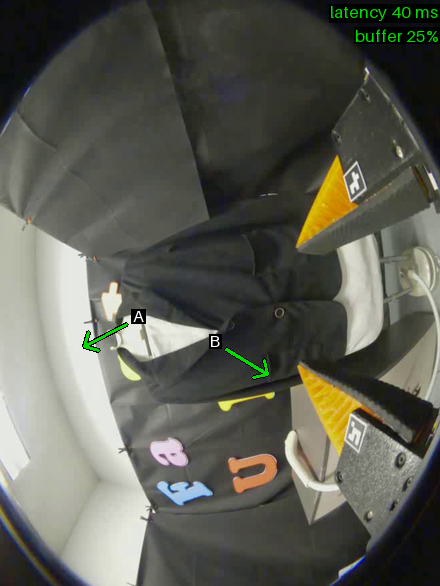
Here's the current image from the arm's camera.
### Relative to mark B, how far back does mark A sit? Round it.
56 centimeters more distance.

